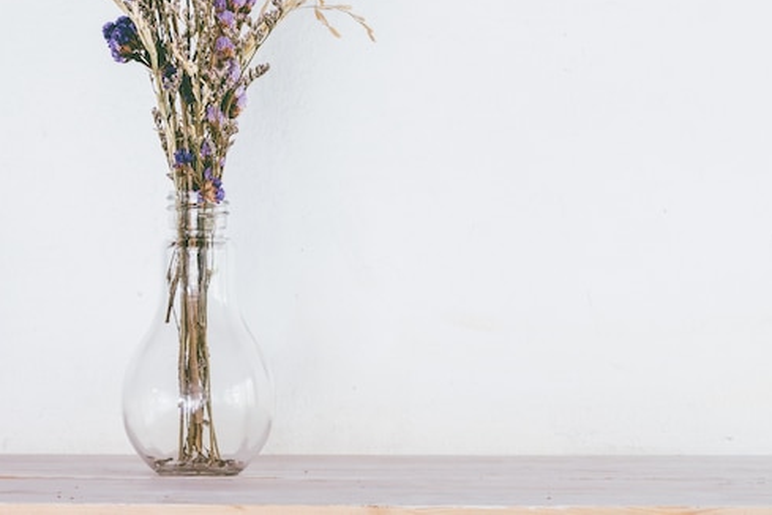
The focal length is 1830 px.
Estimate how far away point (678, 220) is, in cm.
117.7
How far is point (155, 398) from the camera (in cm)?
105.9
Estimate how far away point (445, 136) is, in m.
1.184
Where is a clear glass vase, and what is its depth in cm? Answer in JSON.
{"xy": [199, 359], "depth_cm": 106.2}
